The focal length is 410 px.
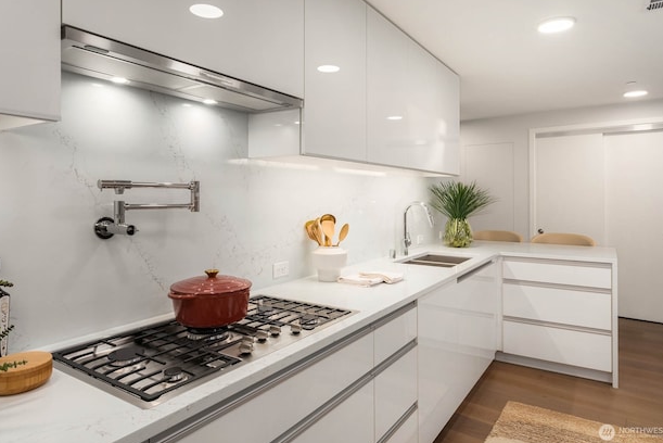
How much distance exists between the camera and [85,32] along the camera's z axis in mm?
1033

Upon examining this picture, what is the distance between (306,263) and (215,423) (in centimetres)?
137

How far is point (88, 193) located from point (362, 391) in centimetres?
119

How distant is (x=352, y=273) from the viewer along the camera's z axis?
2.46m

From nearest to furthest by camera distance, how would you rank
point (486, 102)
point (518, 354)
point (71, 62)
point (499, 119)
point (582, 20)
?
point (71, 62) < point (582, 20) < point (518, 354) < point (486, 102) < point (499, 119)

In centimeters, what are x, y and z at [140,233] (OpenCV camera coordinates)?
(-70, 5, 151)

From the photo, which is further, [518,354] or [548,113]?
[548,113]

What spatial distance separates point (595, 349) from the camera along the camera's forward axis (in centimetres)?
313

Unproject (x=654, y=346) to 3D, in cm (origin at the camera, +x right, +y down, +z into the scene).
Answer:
(306, 118, 391)

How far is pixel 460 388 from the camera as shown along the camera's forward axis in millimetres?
2614

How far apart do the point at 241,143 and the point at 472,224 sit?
14.5 feet

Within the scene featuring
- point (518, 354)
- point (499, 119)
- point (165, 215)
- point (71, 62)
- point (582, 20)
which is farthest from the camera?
point (499, 119)

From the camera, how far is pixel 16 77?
2.99 feet

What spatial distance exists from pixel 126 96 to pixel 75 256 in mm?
577

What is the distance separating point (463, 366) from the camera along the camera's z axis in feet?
8.79

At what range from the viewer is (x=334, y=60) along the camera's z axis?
1927 mm

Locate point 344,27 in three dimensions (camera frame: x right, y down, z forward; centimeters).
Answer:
(6, -94, 201)

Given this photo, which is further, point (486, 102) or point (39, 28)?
point (486, 102)

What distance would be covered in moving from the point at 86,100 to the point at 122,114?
121mm

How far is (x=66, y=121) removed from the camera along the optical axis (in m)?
1.30

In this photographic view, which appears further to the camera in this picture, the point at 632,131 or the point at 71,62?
the point at 632,131

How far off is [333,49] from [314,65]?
187mm

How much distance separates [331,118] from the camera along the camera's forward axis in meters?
1.90
